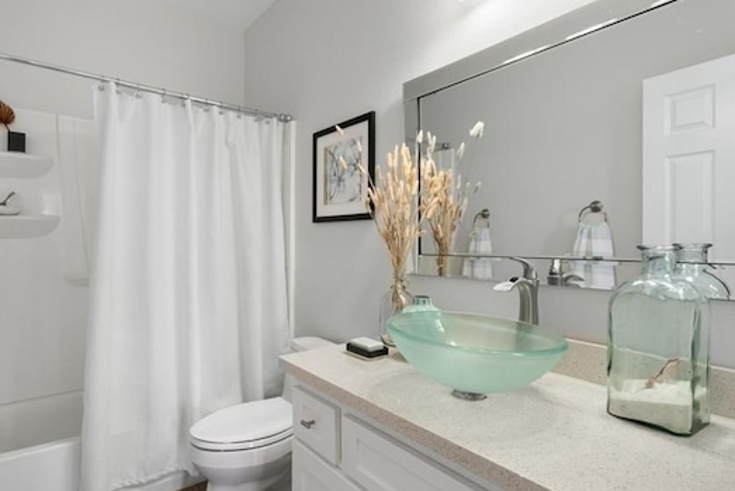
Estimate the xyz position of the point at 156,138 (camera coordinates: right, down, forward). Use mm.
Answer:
(-959, -483, 1699)

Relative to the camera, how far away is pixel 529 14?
1222 mm

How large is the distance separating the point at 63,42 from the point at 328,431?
8.28 ft

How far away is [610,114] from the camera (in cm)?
107

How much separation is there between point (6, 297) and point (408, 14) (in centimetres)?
239

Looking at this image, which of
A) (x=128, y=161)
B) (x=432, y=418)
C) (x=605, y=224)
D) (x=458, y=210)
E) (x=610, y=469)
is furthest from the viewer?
(x=128, y=161)

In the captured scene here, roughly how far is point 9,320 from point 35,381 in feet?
1.19

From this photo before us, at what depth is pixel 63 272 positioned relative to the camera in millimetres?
2079

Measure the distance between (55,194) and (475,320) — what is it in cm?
230

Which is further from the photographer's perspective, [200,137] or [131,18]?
[131,18]

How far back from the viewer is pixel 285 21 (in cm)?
231

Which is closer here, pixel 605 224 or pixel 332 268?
pixel 605 224

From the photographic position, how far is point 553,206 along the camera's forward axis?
119 cm

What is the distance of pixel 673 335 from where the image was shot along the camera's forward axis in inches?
32.5

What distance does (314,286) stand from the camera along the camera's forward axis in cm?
211

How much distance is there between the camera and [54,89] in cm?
205

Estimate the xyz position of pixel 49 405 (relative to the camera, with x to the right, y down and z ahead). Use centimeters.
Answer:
(-174, 88, 200)

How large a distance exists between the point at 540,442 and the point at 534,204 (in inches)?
28.2

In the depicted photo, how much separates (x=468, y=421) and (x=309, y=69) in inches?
75.9

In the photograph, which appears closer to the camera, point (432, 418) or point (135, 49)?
point (432, 418)

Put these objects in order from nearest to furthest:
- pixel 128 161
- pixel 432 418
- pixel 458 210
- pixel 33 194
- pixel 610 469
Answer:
pixel 610 469 < pixel 432 418 < pixel 458 210 < pixel 128 161 < pixel 33 194

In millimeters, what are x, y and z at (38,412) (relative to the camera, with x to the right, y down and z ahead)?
(-1778, 903, 1966)

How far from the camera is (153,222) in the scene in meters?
1.68
